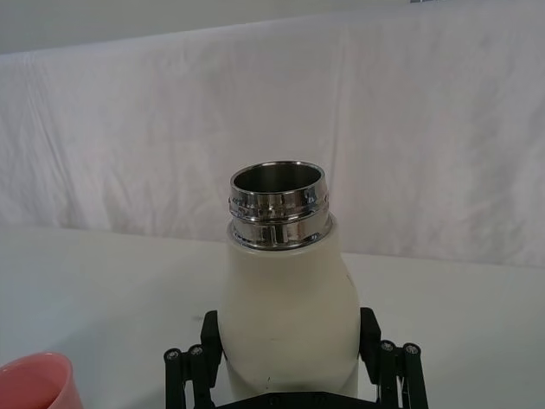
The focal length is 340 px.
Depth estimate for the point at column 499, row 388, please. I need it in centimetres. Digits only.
27.6
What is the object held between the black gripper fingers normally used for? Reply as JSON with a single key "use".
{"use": "holding liquids"}
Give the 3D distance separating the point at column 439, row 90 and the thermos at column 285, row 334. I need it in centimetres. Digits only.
40.0
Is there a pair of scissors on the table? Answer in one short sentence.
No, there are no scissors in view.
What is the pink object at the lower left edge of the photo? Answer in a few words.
A pink cup
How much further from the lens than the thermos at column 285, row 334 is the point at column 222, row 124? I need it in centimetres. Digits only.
38.7
